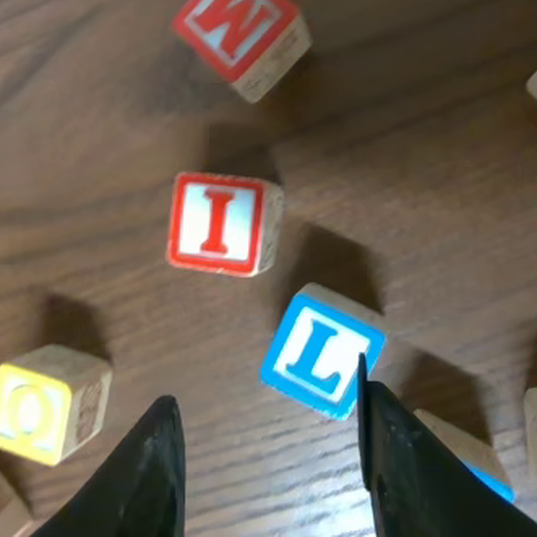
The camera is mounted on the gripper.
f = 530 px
(1) Does nudging the yellow block at column 28, row 416 on its left side, as the camera sees it, move it closer or farther, relative to the blue block at column 323, row 336?
Solution: closer
(2) Tallying items from right to left across the image, does the blue block at column 323, row 336 get tallied before the yellow block at column 28, row 416?
Solution: yes
